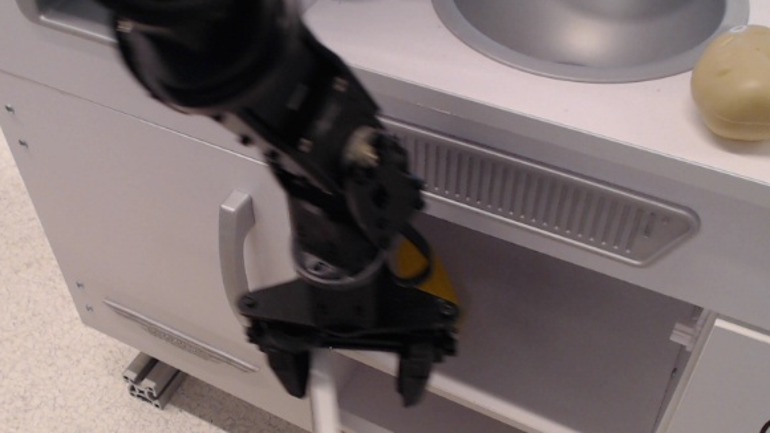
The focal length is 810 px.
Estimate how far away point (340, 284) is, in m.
0.33
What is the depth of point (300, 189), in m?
0.32
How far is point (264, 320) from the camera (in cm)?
39.5
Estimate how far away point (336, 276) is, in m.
0.33
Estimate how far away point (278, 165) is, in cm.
30.9
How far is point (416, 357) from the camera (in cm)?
37.3
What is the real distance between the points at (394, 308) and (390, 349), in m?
0.03
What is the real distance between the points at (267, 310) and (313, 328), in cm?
2.4
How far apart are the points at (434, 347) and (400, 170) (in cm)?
11.1
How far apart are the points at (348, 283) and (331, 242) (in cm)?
2.0
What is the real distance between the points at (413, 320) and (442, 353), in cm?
3.0
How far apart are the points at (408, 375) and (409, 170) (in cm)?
10.9
